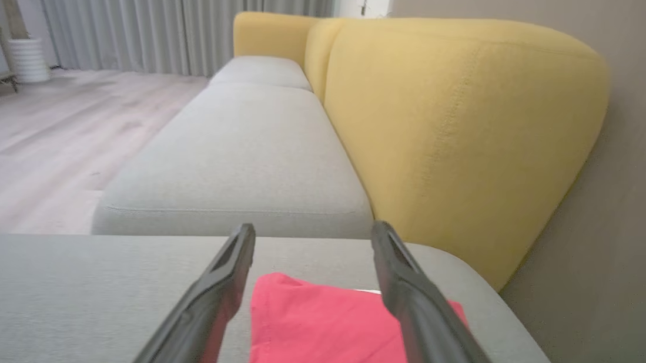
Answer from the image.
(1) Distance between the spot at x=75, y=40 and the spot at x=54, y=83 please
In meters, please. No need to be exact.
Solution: 0.8 m or so.
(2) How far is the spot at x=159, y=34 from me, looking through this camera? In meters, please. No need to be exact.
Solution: I'd say 3.1 m.
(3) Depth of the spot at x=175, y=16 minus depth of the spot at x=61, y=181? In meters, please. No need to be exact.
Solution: The gap is 1.9 m.
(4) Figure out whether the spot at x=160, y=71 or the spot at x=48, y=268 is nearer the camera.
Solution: The spot at x=48, y=268 is in front.
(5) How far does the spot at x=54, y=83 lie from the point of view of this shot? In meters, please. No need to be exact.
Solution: Depth: 2.5 m.
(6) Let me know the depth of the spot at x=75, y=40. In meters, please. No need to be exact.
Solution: The depth is 3.0 m.
